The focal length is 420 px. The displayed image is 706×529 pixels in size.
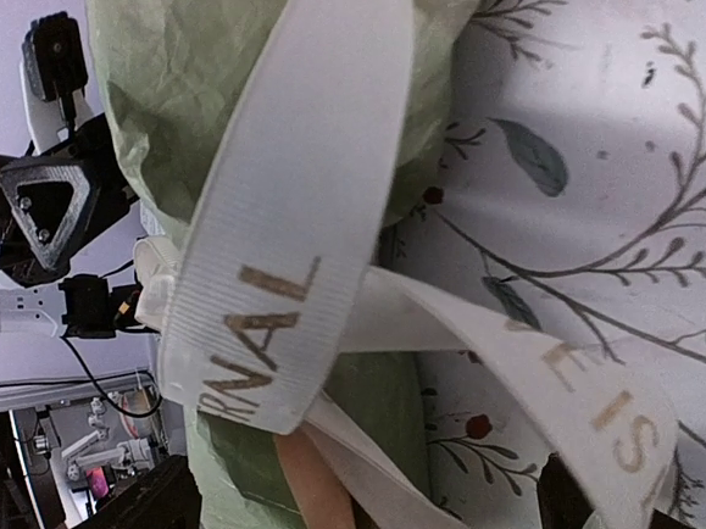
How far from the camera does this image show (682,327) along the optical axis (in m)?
0.065

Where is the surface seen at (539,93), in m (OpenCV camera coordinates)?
(0.044, -0.041, 0.086)

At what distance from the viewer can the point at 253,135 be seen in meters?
0.063

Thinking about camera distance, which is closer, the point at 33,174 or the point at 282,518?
the point at 282,518

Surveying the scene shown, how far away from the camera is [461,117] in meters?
0.107

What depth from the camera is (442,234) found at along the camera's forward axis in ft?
0.388

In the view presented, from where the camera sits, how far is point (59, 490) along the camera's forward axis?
0.817 meters

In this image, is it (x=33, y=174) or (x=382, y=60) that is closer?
(x=382, y=60)

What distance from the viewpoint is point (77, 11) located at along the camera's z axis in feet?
1.751

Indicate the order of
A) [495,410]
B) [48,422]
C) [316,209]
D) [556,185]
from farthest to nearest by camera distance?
[48,422] → [495,410] → [556,185] → [316,209]

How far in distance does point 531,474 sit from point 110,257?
81.2 cm

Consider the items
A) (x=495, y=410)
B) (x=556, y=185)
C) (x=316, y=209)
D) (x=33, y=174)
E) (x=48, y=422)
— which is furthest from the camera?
(x=48, y=422)

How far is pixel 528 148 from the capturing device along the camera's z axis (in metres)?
0.091

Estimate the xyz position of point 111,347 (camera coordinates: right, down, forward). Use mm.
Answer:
(-509, 174, 763)

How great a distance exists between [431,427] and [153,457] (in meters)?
1.420

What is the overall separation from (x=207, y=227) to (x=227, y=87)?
0.048 m

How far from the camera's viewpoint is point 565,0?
0.246ft

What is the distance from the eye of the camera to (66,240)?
0.184 m

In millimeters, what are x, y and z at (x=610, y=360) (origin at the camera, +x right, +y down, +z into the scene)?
(57, 21, 79)

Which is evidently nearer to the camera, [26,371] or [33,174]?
[33,174]

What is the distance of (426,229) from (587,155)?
55 millimetres

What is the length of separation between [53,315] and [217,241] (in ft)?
1.754

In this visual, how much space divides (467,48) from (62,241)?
20.9 centimetres
